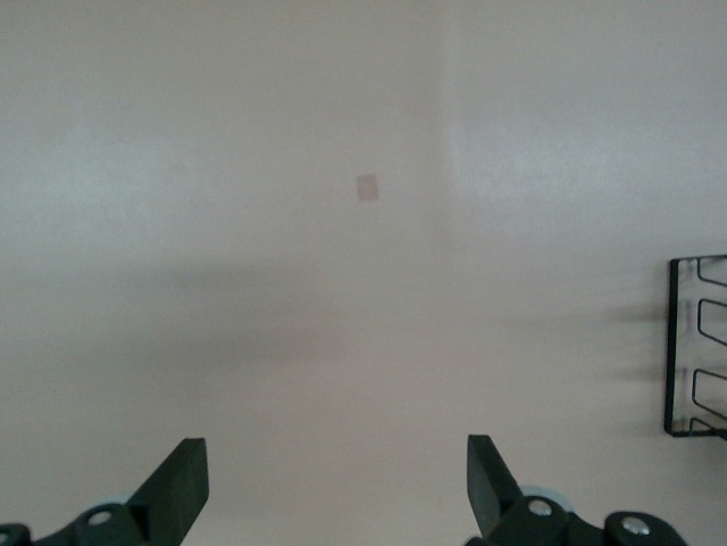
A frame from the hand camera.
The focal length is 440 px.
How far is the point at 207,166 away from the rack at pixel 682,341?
Close to 615 mm.
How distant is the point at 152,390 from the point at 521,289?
It comes to 480 mm.
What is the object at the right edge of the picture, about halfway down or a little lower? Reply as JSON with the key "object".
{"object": "black wire rack"}
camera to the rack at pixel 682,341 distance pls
539 mm, roughly.
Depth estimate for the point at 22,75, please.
Looks like 504 mm.
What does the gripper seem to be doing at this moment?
Hovering open, holding nothing
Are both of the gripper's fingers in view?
Yes, both are visible.
